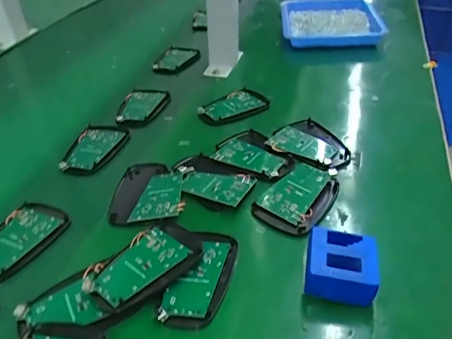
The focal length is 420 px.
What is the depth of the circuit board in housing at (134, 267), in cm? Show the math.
Opposite edges: (94, 300), (192, 232)
Physical span ≈ 10.3 cm
Apparent span = sqrt((192 - 94)^2 + (300 - 232)^2) = 119 px
Distance = focal length * physical span / apparent span = 420 * 10.3 / 119 = 36.4 cm
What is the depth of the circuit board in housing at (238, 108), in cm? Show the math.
Opposite edges: (201, 120), (263, 96)
Physical span ≈ 9.2 cm
Apparent span = sqrt((263 - 201)^2 + (120 - 96)^2) = 66 px
Distance = focal length * physical span / apparent span = 420 * 9.2 / 66 = 58.5 cm
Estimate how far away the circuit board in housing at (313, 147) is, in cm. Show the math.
Opposite edges: (272, 132), (350, 161)
Physical span ≈ 9.8 cm
Apparent span = sqrt((350 - 272)^2 + (161 - 132)^2) = 83 px
Distance = focal length * physical span / apparent span = 420 * 9.8 / 83 = 49.6 cm
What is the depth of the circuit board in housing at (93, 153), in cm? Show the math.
Opposite edges: (113, 126), (69, 173)
Physical span ≈ 8.2 cm
Apparent span = sqrt((113 - 69)^2 + (173 - 126)^2) = 64 px
Distance = focal length * physical span / apparent span = 420 * 8.2 / 64 = 53.8 cm
